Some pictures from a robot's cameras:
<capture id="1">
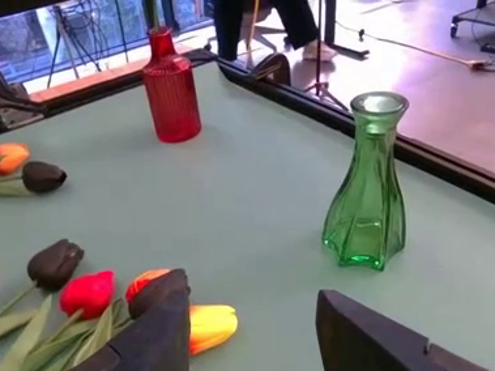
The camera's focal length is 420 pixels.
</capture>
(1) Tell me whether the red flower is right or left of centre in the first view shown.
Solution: left
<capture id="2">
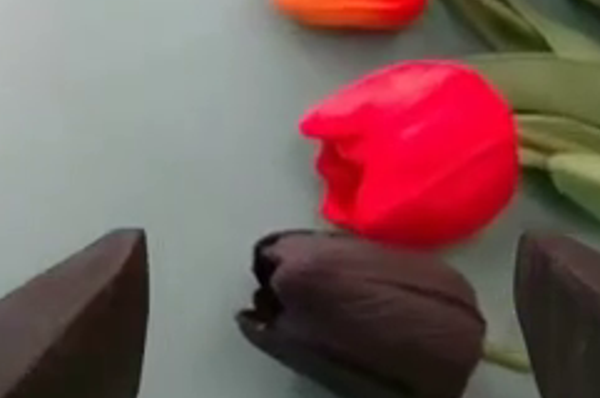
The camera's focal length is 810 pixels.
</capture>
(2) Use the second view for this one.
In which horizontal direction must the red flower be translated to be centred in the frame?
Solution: left
